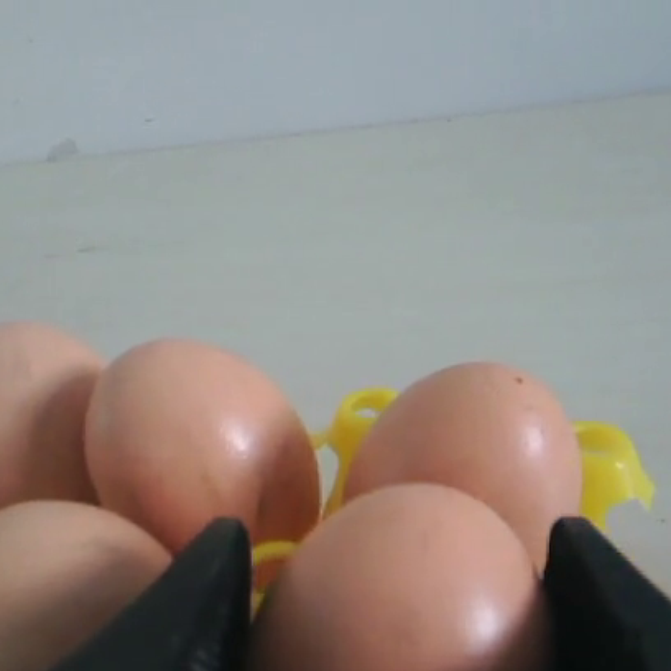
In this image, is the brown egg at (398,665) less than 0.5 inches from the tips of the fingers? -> no
